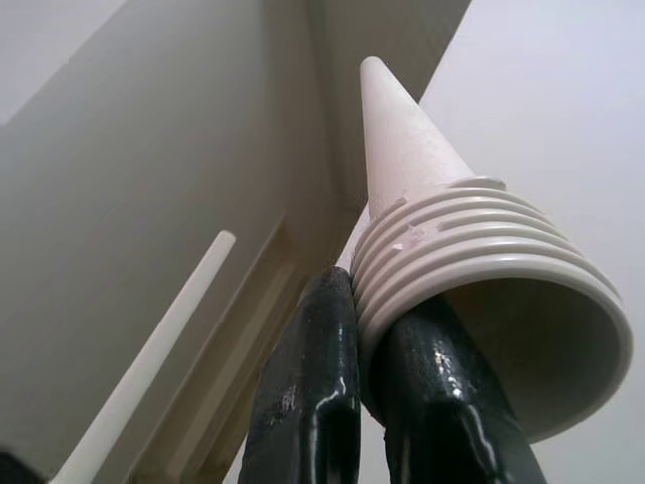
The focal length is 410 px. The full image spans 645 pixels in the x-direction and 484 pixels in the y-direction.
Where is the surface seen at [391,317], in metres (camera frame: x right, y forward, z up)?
(0.011, 0.065, -0.013)

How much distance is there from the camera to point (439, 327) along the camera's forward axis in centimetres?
6.1

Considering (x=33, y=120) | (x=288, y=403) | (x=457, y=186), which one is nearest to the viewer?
(x=288, y=403)

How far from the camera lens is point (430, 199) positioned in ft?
0.253

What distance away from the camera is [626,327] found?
6.7cm

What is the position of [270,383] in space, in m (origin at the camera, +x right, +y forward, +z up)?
(-0.008, 0.063, -0.023)

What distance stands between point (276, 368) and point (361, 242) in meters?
0.036

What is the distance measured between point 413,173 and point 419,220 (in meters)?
0.033

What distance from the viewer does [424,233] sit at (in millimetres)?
72

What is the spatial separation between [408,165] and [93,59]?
3.411ft

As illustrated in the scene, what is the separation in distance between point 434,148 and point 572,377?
0.222 feet

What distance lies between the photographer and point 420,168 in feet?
0.348

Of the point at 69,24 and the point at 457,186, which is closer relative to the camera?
the point at 457,186

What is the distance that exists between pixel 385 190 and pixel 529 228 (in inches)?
1.79

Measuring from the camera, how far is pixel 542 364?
83mm

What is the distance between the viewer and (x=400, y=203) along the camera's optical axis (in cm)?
8.4

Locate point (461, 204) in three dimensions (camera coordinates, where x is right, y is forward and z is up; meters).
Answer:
(0.025, 0.075, 0.006)

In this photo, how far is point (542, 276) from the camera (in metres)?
0.063

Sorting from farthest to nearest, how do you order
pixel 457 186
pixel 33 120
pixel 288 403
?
pixel 33 120, pixel 457 186, pixel 288 403

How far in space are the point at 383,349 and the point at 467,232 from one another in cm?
2.4

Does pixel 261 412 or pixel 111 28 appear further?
pixel 111 28

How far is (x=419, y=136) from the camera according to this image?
0.126 metres
